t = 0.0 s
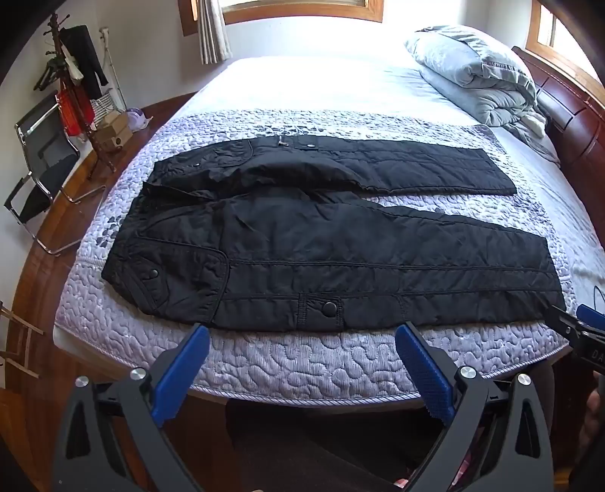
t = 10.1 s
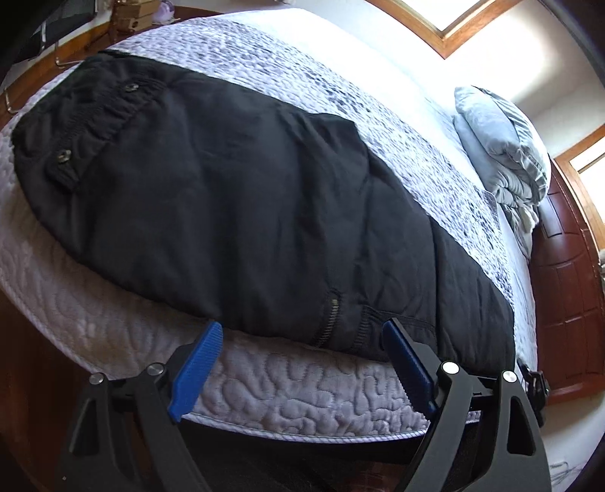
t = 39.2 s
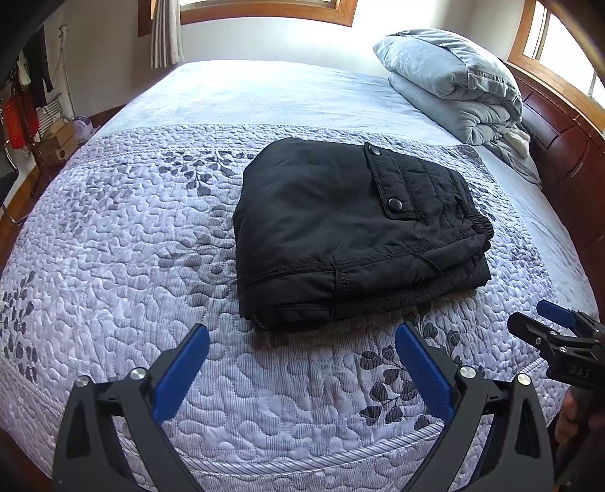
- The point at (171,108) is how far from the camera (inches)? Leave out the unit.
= 18.9
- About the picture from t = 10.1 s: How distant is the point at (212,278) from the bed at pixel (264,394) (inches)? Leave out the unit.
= 4.1
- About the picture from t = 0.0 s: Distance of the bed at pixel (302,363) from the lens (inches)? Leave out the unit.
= 11.1
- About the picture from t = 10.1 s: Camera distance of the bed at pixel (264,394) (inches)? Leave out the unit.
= 6.6
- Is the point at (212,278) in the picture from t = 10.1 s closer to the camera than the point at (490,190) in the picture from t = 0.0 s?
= yep
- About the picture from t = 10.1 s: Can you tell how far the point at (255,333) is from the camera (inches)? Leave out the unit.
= 6.5
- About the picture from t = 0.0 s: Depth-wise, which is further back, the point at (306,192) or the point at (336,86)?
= point at (336,86)
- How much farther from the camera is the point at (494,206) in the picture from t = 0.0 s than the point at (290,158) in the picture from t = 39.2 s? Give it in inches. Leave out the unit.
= 5.3
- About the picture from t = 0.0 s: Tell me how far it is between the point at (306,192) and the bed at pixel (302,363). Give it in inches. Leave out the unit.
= 10.9
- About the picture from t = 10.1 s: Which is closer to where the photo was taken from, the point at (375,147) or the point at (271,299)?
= point at (271,299)
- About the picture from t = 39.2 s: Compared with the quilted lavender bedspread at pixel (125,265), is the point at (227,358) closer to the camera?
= yep
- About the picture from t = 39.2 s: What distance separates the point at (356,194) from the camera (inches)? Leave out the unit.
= 9.8
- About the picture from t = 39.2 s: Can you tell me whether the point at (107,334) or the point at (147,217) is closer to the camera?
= point at (107,334)
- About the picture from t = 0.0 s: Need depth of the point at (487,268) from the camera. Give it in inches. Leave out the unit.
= 12.2
